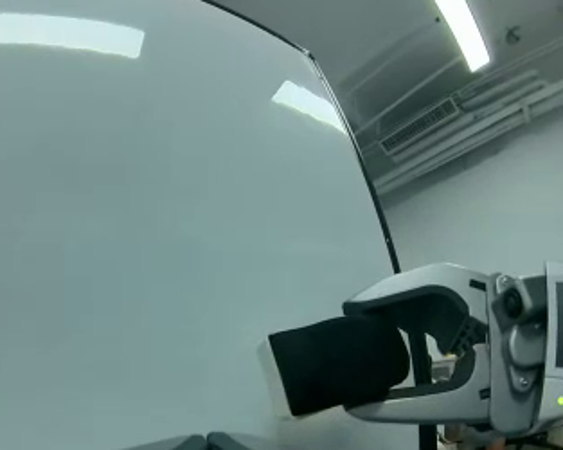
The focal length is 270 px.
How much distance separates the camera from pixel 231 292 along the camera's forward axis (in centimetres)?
19.4

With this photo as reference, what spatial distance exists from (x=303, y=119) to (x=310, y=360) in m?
0.349

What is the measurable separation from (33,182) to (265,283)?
0.187m

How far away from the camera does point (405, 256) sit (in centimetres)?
350.3

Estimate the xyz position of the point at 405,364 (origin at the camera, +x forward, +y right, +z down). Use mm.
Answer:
(180, 95, 94)

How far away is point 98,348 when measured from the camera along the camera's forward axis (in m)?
0.116

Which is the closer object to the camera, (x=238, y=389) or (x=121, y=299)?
(x=121, y=299)

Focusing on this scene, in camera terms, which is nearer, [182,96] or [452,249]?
[182,96]

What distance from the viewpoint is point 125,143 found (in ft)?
0.634

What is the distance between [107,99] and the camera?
0.664ft

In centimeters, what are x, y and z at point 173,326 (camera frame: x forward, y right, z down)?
(15.2, -6.7, 6.3)

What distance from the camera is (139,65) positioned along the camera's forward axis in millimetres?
249

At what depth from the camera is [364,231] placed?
38.1cm

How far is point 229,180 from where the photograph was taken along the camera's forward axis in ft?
0.812

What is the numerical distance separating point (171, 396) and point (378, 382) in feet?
0.445

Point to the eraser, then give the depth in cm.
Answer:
(335,362), 15.9 cm

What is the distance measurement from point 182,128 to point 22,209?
0.156 meters

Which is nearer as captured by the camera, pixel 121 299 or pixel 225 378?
pixel 121 299
